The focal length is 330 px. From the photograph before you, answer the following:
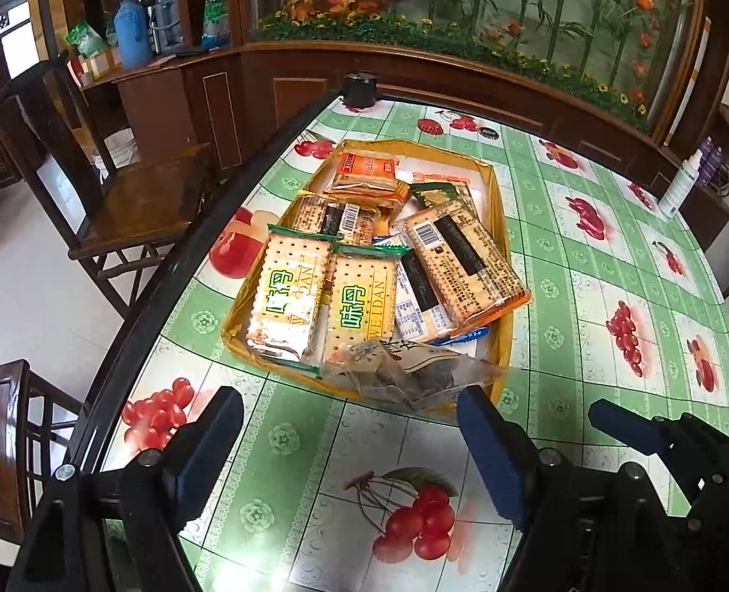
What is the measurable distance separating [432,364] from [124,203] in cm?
92.9

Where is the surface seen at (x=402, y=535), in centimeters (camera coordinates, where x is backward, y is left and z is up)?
(-16.3, -2.6, -14.8)

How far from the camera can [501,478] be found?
0.079 metres

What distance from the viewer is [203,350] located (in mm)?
224

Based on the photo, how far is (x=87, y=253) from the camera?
2.007ft

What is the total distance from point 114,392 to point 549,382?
0.341 m

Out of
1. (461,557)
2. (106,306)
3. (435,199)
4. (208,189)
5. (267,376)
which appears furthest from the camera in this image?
(106,306)

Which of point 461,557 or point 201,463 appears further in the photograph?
point 461,557

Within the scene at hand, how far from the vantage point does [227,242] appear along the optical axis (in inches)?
10.82

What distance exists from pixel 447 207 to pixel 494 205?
83mm

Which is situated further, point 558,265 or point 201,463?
point 558,265

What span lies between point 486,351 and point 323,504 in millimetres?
150

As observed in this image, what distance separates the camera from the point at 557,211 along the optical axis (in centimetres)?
36.9

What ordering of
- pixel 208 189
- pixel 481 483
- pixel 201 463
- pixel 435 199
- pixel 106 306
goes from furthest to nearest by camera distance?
pixel 106 306 > pixel 208 189 > pixel 435 199 > pixel 481 483 > pixel 201 463

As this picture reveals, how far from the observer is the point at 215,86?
1007mm

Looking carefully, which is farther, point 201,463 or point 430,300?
point 430,300

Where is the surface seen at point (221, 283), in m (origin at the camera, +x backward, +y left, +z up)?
(-0.254, 0.118, 0.011)

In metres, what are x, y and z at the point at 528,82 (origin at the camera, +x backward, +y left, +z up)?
(-0.873, -0.590, 0.752)

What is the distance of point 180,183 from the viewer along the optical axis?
2.471 feet

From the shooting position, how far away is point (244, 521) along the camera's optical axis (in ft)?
0.523

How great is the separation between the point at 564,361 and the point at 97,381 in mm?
402

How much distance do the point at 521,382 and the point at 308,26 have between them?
1.281 metres

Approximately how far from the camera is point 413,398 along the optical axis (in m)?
0.150
